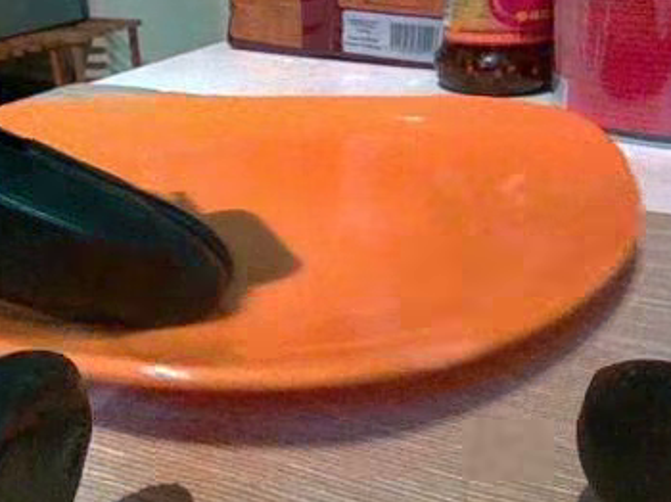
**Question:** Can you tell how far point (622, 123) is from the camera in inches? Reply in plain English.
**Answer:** Point (622, 123) sits about 13.1 in away.

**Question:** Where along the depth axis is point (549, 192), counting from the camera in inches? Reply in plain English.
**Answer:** Point (549, 192) sits about 9.1 in away.

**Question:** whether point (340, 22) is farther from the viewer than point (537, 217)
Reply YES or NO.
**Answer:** YES

